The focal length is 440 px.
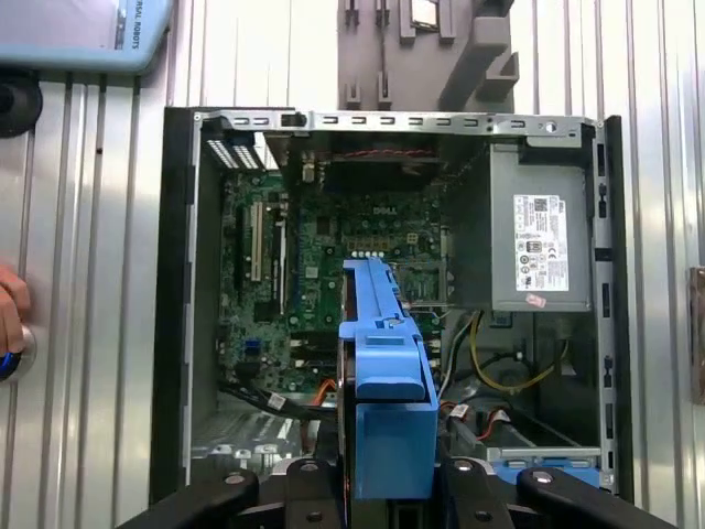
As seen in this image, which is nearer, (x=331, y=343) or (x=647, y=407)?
(x=331, y=343)

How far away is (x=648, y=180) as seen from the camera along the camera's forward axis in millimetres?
521

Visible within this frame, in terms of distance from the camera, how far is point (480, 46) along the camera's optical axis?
0.38 m

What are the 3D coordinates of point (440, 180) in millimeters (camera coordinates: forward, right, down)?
(457, 94, -93)

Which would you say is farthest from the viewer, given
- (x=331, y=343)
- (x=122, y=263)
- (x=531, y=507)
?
(x=122, y=263)

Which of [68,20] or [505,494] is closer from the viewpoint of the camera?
[505,494]

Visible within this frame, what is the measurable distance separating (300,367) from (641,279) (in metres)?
0.41

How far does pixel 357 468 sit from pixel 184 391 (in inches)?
9.88

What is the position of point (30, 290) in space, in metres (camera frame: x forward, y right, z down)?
(0.495, -0.366, 0.024)

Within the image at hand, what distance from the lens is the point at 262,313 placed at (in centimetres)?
47.9

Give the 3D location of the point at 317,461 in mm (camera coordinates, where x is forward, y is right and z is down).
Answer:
(118, -9, 52)

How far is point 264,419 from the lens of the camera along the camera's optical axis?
43.1 cm

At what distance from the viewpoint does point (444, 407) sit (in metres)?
0.46

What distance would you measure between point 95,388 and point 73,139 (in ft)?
0.95

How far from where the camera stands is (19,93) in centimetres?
50.6

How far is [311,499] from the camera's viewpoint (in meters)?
0.10

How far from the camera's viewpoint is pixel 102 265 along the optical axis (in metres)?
0.50

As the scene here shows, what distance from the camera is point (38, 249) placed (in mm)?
499

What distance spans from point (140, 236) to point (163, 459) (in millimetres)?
278

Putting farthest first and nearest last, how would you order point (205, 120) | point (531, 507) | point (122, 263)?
1. point (122, 263)
2. point (205, 120)
3. point (531, 507)

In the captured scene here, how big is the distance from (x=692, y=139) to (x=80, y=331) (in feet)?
2.49

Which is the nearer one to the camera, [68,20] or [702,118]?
[68,20]

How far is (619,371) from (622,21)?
0.46 meters
